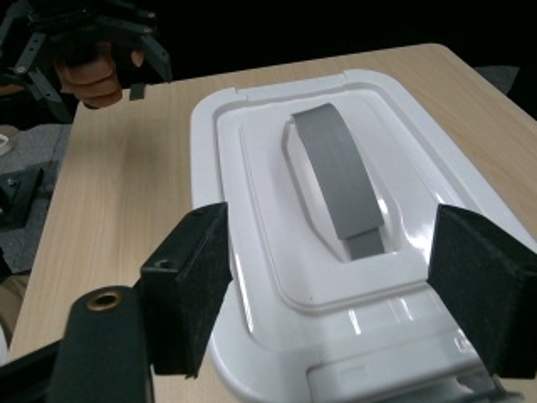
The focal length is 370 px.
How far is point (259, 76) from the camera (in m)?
0.574
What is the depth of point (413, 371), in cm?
14.6
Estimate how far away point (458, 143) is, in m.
0.448
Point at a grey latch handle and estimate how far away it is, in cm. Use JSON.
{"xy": [323, 131], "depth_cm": 18.9}
